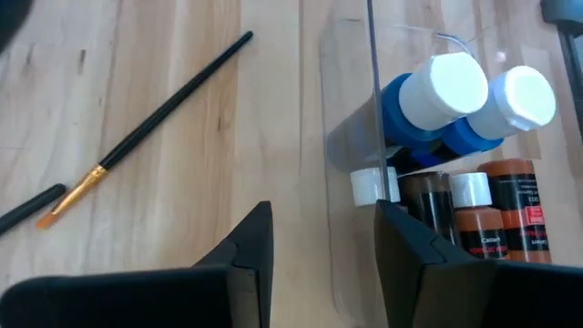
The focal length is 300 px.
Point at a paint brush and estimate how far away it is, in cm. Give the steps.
Position in the image: (126, 146)
Edge pixels: (40, 228), (248, 31)
Apparent size = √((248 − 40)² + (228 − 31)²) = 286 px
Physical size ≈ 17.3 cm
Distance from the camera = focal length × physical size / apparent size = 300 × 17.3 / 286 = 18.1 cm
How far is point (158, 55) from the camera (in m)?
0.191
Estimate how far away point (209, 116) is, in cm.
19.1
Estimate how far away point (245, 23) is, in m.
0.212
